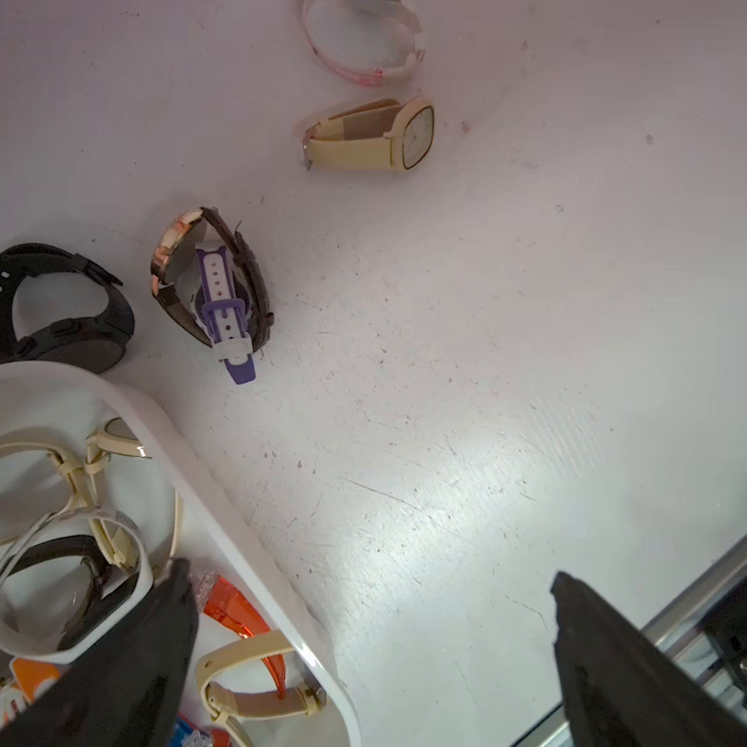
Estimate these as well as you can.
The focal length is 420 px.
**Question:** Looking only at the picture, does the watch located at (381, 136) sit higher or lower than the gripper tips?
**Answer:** Higher.

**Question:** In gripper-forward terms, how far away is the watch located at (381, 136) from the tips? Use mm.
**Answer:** About 205 millimetres.

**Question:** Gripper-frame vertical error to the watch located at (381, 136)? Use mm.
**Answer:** 91 millimetres up.

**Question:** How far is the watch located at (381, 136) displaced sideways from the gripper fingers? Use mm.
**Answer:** 7 millimetres right.

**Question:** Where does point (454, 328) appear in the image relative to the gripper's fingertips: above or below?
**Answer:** Above.

